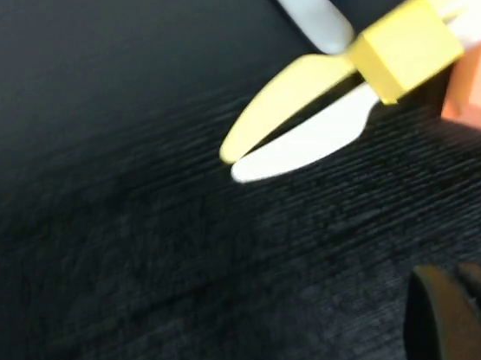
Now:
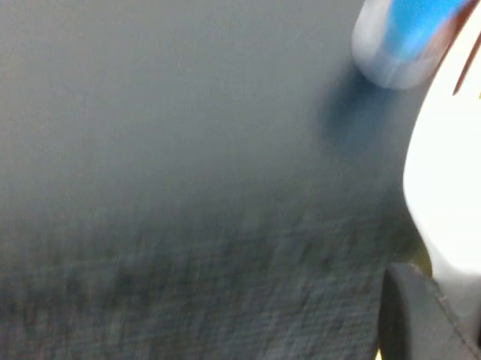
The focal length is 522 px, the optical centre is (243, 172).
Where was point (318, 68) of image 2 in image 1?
out of view
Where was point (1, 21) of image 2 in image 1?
out of view
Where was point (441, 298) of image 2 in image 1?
on the gripper
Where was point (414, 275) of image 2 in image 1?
on the gripper
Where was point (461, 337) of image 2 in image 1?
on the gripper
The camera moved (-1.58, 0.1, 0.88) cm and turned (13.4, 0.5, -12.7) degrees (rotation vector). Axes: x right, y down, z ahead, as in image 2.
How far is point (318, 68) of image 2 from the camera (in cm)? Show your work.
Match in image 1: out of view, so can't triangulate
Depth by eye ≈ 30.3 cm
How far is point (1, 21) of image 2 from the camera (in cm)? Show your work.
Match in image 1: out of view, so can't triangulate
Depth by eye ≈ 30.3 cm
